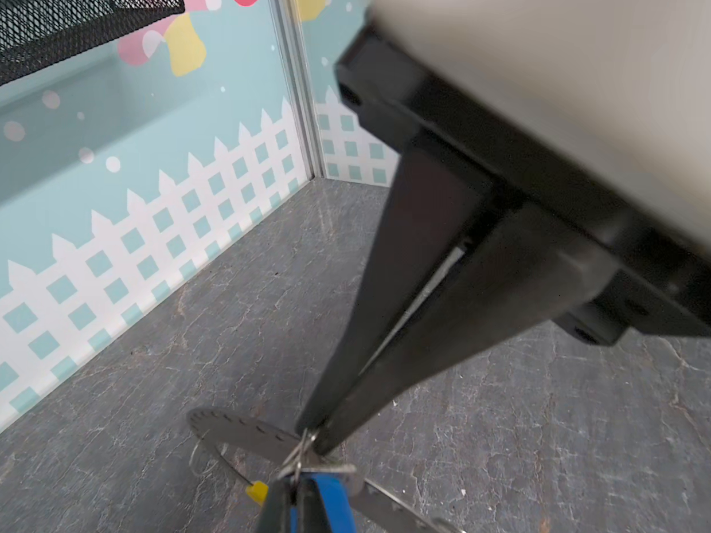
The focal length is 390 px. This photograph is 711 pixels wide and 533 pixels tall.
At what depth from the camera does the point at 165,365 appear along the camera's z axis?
46.9 centimetres

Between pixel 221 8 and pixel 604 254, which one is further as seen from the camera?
pixel 221 8

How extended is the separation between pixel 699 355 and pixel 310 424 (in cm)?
44.1

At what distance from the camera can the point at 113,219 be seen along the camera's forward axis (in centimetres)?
52.5

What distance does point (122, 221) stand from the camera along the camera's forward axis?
0.536 meters

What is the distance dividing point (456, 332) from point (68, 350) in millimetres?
616

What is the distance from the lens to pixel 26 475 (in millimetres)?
367

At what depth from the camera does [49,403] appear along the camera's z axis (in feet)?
1.443

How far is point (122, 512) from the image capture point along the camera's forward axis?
13.04 inches

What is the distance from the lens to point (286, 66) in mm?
739

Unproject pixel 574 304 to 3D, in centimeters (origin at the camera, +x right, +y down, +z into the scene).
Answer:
(4.1, 0.7, 8.2)

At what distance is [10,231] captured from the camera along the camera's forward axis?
1.377 feet

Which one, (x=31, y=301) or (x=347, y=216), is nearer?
(x=31, y=301)

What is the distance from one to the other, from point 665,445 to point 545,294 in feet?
1.172

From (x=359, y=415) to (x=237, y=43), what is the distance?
0.699m

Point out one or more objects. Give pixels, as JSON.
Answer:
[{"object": "key", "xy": [337, 512]}]

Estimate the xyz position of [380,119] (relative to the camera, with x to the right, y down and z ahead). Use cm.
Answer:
(0.5, -3.5, 10.2)

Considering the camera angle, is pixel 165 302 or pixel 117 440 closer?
pixel 117 440
